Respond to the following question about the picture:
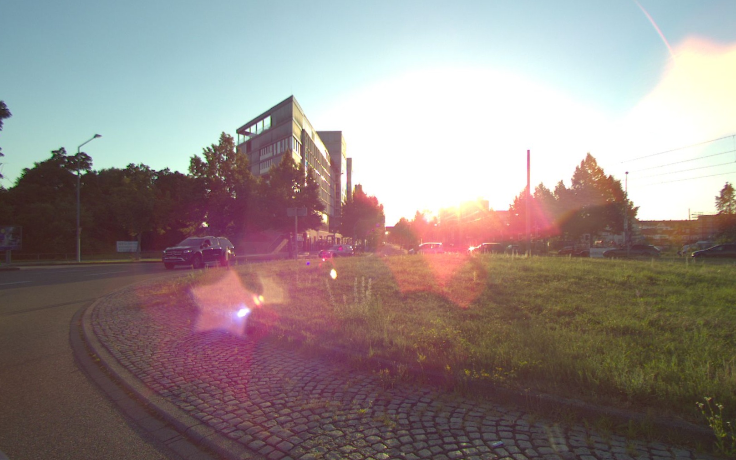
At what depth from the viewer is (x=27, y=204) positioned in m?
57.2

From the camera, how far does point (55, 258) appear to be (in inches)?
1674

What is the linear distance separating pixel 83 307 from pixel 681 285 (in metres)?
13.8

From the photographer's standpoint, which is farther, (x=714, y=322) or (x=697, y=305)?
(x=697, y=305)

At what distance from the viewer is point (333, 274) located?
15.3 meters

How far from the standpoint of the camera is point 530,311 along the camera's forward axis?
24.0 feet

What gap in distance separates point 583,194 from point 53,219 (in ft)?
231

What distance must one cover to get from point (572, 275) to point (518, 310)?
617 cm

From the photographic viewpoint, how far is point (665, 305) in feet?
25.0

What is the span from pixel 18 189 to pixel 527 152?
6010cm

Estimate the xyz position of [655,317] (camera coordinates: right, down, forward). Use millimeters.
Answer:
(4016, 1190, 6497)

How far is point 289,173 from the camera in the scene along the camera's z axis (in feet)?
172

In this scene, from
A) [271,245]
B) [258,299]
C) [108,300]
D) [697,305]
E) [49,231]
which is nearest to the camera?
[697,305]

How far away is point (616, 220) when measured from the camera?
67.6m

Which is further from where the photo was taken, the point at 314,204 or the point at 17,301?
the point at 314,204

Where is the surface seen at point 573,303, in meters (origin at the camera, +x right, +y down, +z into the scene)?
(3.61, 1.25, 8.12)

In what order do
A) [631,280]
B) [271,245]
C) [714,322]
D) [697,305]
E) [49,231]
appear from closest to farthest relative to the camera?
[714,322], [697,305], [631,280], [49,231], [271,245]

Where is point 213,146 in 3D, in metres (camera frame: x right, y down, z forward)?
(-17.42, -9.13, 50.59)

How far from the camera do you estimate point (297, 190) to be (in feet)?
180

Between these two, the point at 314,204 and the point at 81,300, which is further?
the point at 314,204

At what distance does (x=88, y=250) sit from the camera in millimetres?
51563

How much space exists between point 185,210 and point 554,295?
43.6m

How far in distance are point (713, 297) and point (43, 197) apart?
227 feet
